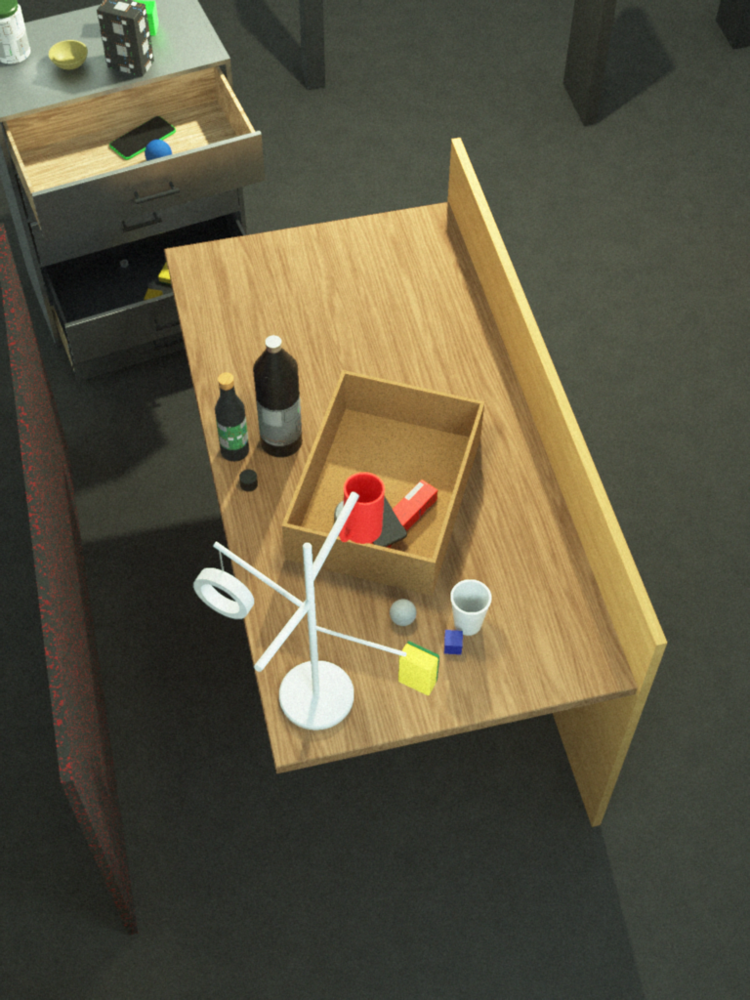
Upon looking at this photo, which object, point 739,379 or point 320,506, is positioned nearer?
point 320,506

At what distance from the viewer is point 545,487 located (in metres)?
2.831

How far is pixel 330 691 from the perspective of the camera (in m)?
2.549

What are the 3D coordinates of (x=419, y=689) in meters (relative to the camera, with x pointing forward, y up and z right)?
(2.328, -0.318, 0.074)

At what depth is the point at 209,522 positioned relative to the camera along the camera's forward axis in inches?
140.57

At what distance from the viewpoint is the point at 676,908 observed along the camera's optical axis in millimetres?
3004

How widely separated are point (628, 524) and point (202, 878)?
138.9 cm

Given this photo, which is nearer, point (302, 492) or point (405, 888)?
point (302, 492)

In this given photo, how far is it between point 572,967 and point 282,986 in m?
0.612

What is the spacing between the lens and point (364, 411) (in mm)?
2930

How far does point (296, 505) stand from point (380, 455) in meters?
0.271

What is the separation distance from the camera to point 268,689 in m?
2.566

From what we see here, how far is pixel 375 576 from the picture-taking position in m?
2.684

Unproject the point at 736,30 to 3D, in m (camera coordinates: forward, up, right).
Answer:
(4.618, 1.560, 1.203)

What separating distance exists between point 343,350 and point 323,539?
1.889 ft

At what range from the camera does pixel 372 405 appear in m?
2.906

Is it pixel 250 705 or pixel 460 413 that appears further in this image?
pixel 250 705
